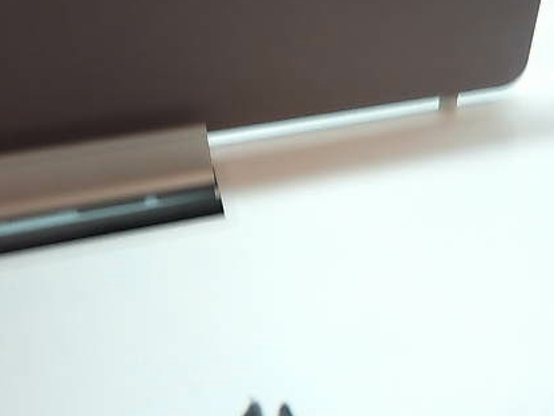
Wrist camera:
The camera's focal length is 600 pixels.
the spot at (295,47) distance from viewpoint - 26.5 in
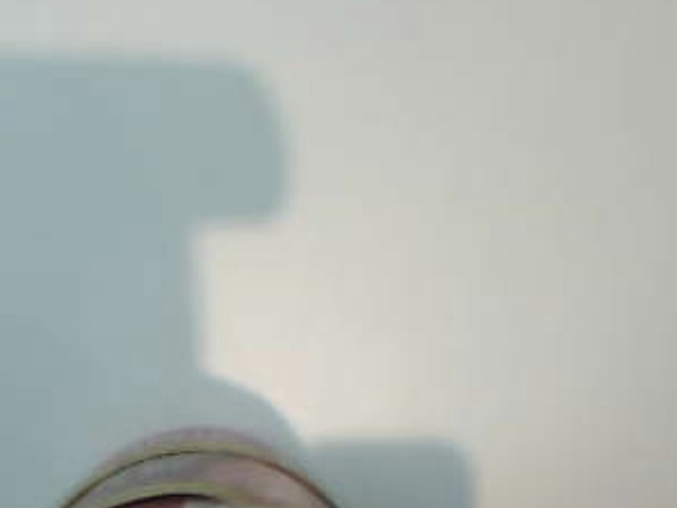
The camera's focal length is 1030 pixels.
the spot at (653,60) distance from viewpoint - 8.0 in
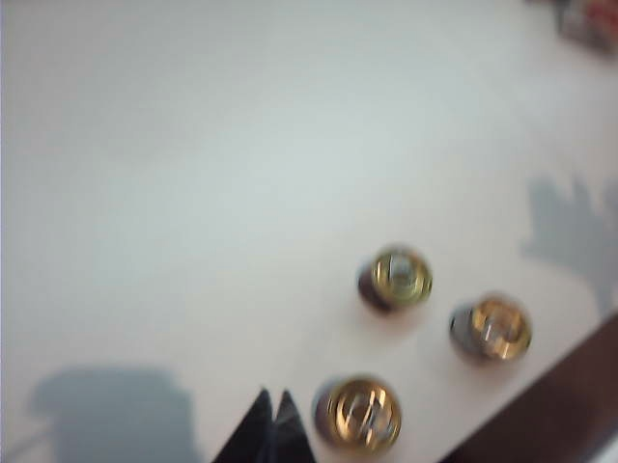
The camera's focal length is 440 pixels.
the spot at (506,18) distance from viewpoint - 26.9 in
